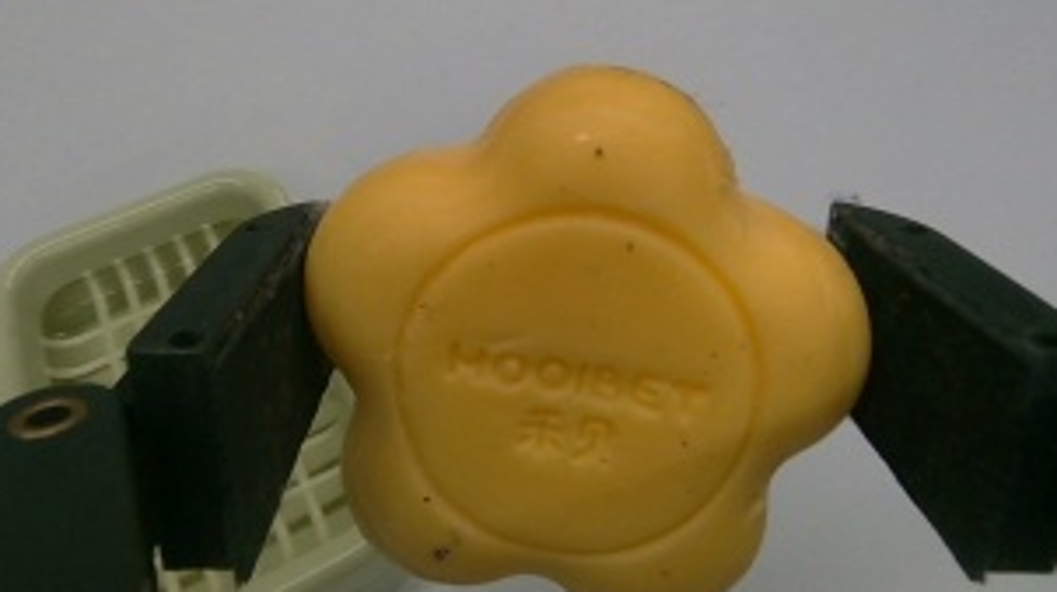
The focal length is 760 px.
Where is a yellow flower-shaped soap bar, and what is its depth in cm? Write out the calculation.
Position in the image: (593, 331)
Edge pixels: (377, 541), (742, 193)
Size in pixels = sqrt((742 - 377)**2 + (541 - 193)**2) = 504 px
Physical size ~ 5.2 cm
Distance = focal length * physical size / size in pixels = 760 * 5.2 / 504 = 7.8 cm
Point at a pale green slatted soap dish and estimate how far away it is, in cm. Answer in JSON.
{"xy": [78, 288], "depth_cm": 21.7}
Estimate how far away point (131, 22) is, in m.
0.313
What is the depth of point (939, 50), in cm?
30.1
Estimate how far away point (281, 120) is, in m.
0.281
